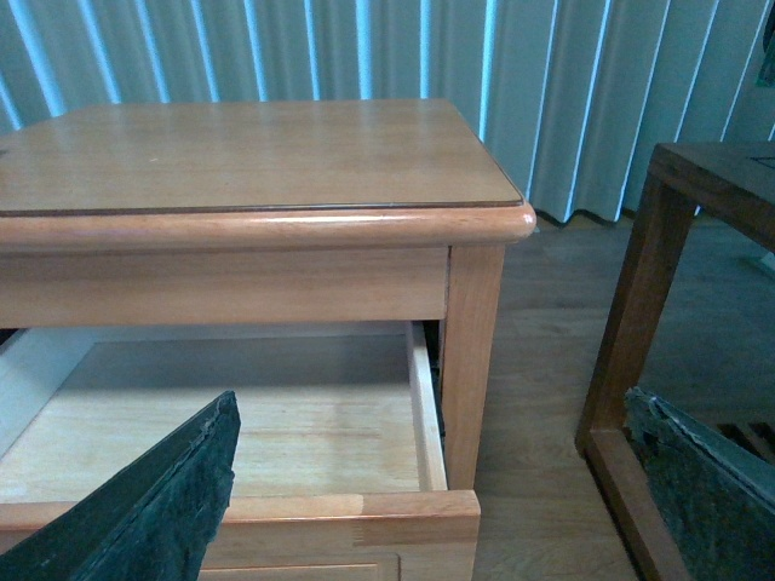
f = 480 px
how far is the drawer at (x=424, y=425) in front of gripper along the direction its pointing 6.3 inches
